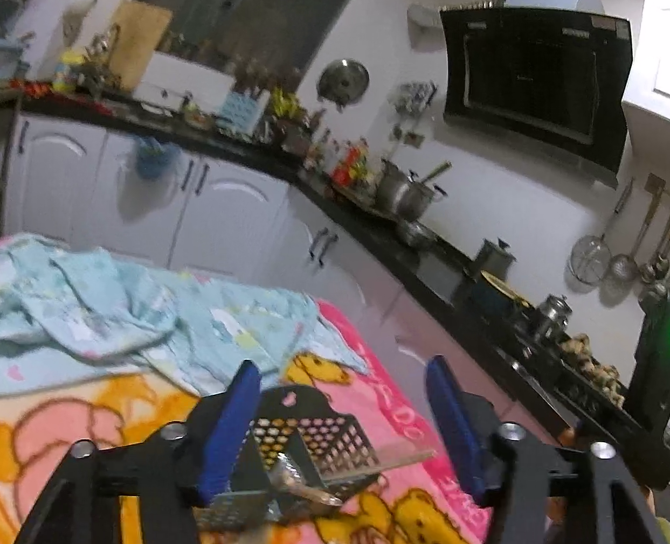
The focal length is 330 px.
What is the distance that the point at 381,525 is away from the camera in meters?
0.325

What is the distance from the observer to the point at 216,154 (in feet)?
3.969

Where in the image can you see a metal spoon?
[306,489]

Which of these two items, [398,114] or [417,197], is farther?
[398,114]

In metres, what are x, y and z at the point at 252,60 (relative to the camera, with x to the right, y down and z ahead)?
(-0.469, -1.214, 1.575)

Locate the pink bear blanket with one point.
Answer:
(16, 430)

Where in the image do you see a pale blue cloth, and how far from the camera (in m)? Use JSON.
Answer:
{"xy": [96, 312], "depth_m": 0.362}

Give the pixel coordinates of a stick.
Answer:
(393, 459)

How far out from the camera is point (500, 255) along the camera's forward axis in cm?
103.5

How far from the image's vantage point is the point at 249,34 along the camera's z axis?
150.0cm

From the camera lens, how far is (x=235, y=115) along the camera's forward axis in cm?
161.3

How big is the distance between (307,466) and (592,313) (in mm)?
1035

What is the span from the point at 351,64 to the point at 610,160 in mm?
1486

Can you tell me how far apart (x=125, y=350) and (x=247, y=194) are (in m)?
1.087

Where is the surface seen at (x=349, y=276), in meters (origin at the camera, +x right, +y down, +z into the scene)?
(0.042, 0.012, 0.990)

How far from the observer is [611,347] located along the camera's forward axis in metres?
0.757

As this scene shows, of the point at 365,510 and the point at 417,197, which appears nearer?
the point at 365,510

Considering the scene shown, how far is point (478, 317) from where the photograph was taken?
2.282 feet

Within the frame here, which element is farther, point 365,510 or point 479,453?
point 365,510

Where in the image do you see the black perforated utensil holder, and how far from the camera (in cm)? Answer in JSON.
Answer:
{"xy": [317, 430], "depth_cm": 31.8}

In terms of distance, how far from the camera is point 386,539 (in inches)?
12.04

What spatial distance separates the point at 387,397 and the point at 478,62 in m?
1.357
